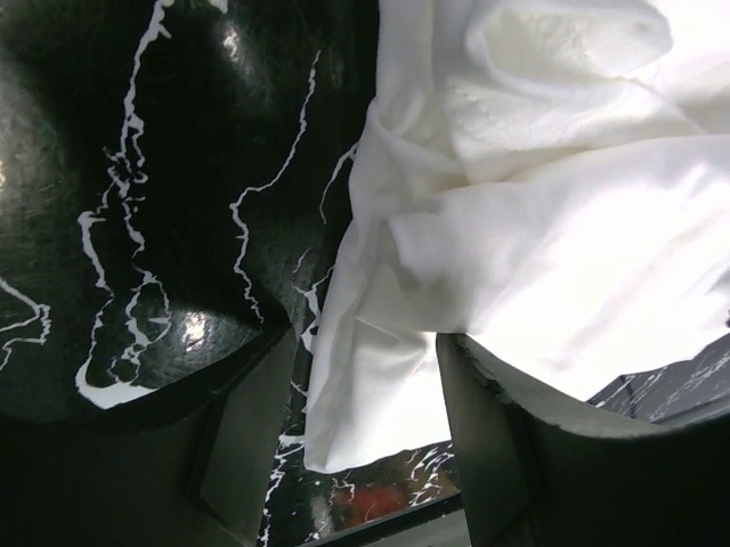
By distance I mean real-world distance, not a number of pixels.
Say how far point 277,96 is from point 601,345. That's roughly 0.156 m.
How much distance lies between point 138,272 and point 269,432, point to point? Somewhere around 0.056 m.
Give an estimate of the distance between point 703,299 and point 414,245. I get 0.160 m.
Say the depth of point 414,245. Depth: 0.096 m.
